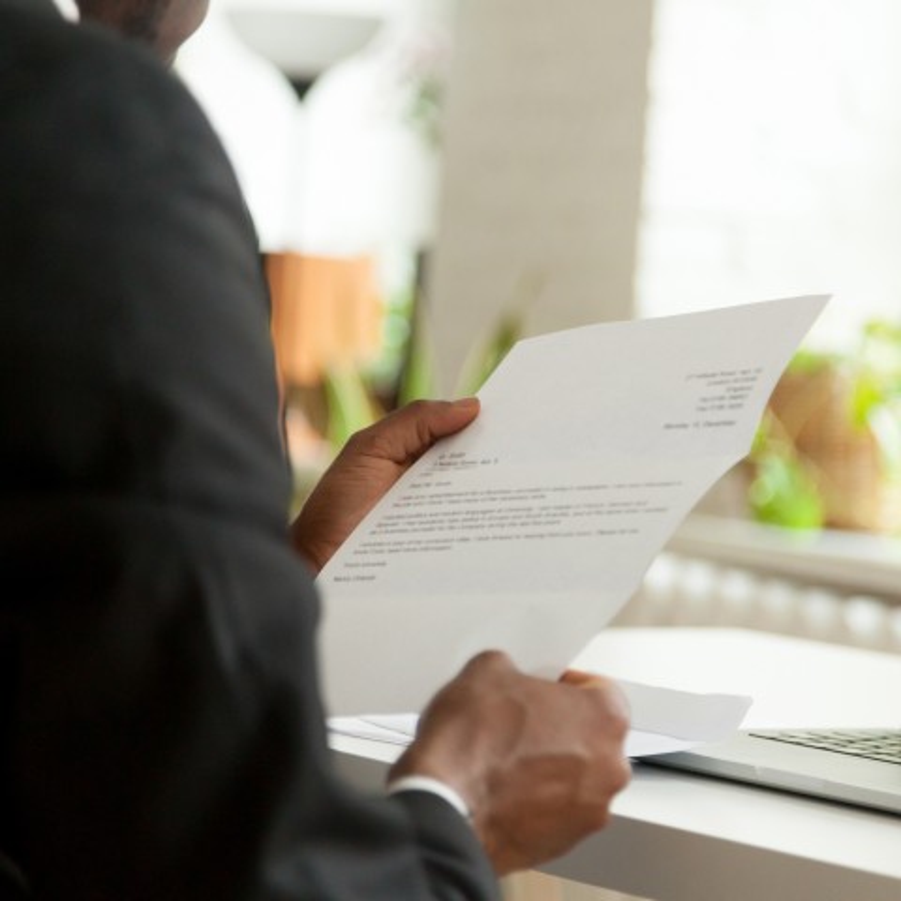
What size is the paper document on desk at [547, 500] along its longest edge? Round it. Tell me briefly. About 0.3 m.
